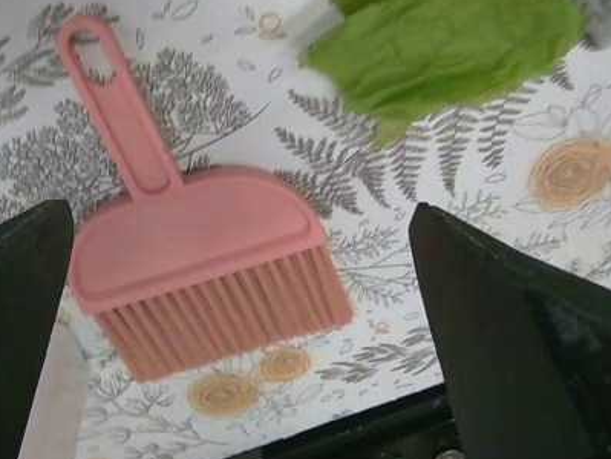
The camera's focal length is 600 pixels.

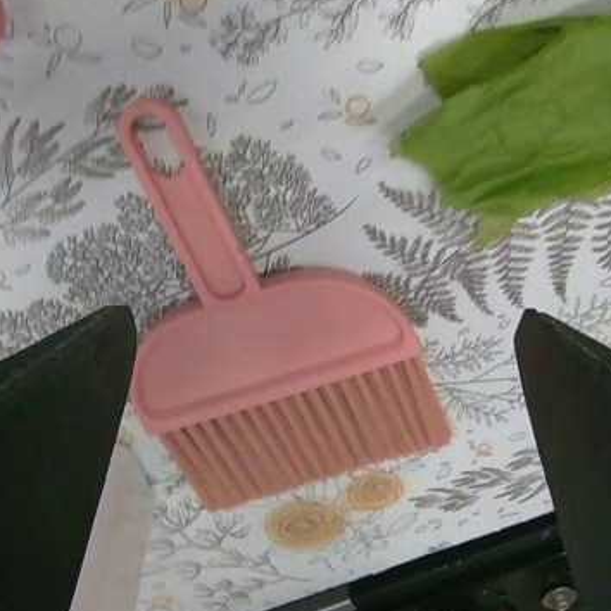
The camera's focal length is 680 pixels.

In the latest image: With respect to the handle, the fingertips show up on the right side of the frame.
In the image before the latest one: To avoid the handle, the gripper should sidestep right.
